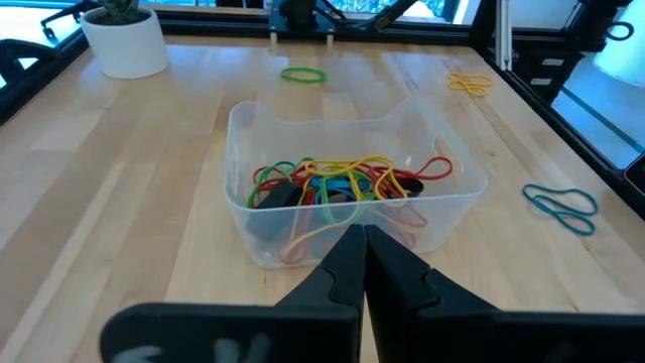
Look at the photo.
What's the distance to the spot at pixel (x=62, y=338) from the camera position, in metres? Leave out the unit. 0.218
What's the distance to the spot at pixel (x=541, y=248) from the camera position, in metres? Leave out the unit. 0.303
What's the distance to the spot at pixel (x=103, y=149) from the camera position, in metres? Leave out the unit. 0.359
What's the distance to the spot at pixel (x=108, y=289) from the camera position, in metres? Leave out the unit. 0.244
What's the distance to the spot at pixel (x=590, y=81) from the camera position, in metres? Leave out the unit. 2.597
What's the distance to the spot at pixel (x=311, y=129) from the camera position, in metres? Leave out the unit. 0.343
